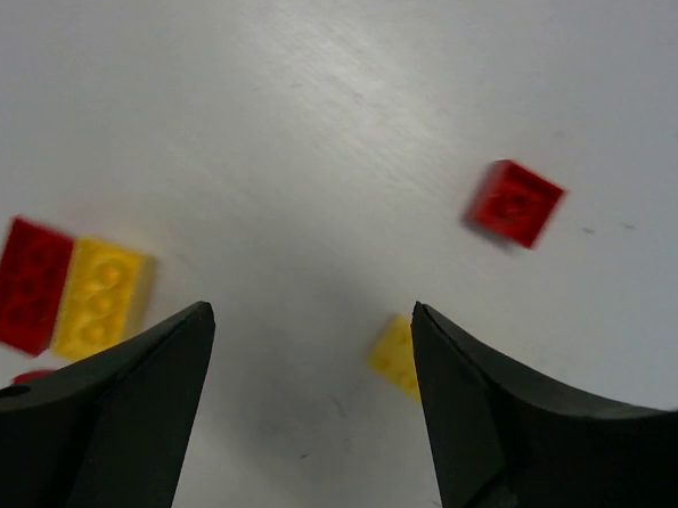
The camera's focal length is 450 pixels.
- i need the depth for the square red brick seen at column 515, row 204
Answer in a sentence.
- It's about 21.3 centimeters away.
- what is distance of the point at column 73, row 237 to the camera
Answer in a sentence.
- I'd estimate 22.8 centimeters.
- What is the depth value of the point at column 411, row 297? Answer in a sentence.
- Its depth is about 23.6 centimeters.
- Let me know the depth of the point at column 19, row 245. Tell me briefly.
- 20.8 centimeters, roughly.
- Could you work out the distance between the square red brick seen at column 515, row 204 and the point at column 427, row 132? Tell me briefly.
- About 5.5 centimeters apart.
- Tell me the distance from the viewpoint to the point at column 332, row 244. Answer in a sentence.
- That's 23.1 centimeters.
